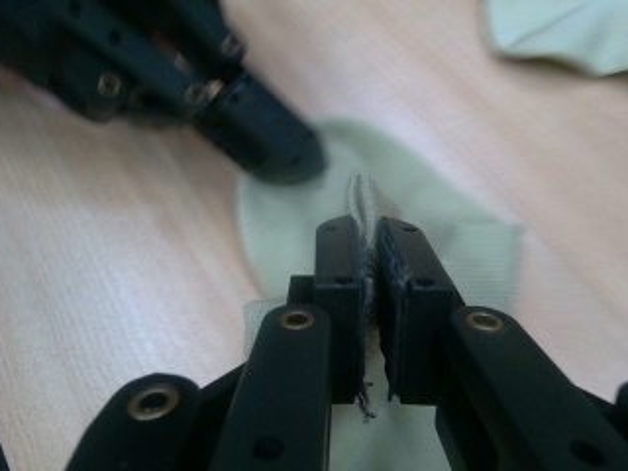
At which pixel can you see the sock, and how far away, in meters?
[456, 256], 0.135 meters

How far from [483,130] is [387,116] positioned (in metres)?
0.04

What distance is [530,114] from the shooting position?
17.1 centimetres

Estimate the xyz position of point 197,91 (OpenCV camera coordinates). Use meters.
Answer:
(-0.034, -0.043, 0.126)

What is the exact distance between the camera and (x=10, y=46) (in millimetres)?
108

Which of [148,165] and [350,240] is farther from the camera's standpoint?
[148,165]

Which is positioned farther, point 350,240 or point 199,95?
point 199,95

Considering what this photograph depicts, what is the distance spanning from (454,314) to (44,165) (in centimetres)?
16.7

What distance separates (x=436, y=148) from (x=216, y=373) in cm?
11.6

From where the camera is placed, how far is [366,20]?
193mm

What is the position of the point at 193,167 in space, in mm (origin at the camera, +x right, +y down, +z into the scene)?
(-47, -26, 167)

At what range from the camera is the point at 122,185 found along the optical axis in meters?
0.17

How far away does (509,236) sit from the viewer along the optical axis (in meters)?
0.15

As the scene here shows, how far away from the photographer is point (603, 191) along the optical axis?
157mm

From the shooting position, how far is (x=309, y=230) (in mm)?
149

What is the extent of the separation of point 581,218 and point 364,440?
11.3cm

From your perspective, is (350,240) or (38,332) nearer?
(350,240)

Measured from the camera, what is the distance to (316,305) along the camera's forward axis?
0.256 feet
